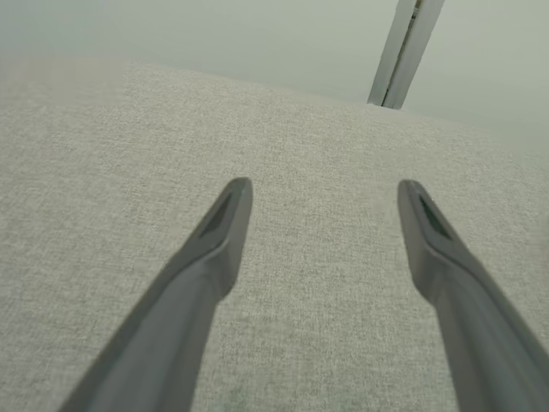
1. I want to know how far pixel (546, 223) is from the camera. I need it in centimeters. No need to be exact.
~27cm
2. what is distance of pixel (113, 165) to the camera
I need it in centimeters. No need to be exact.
~26cm
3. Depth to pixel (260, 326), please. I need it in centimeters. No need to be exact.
~19cm
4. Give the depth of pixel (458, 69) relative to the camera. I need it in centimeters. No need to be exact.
~65cm
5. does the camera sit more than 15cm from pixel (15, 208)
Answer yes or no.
yes
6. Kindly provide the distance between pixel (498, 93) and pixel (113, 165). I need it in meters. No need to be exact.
~0.73m
